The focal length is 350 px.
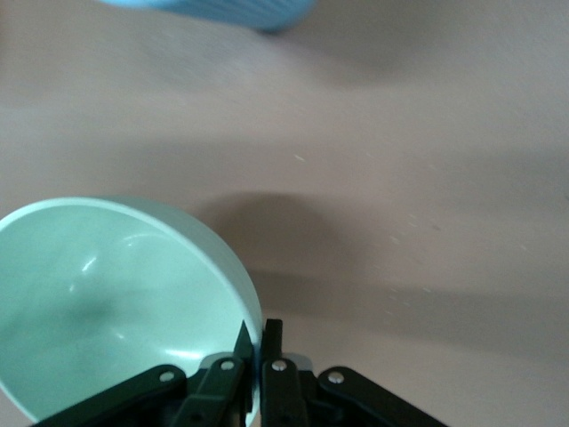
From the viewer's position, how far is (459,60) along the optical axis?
16.2 cm

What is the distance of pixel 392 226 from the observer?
194 millimetres

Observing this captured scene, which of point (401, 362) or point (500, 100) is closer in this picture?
point (500, 100)

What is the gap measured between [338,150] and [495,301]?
12.2 centimetres

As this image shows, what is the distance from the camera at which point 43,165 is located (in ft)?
0.821

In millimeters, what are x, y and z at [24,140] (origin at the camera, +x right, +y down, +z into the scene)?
(-191, -54, 248)

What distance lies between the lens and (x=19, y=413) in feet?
1.185

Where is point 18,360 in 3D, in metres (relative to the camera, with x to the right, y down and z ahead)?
(-0.124, 0.068, 0.158)

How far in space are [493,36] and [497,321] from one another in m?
0.150

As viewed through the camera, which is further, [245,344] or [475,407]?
[475,407]

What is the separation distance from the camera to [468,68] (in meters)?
0.162

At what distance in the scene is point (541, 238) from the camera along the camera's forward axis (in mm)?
176

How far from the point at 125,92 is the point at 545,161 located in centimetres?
23.7

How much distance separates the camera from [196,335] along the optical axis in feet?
0.629

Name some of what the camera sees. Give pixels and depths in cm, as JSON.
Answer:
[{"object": "green bowl", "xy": [107, 294], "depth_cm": 18.6}]

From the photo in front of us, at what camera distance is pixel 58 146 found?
0.790ft

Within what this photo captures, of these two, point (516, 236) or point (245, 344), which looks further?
point (516, 236)

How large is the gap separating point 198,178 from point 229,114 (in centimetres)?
4.6
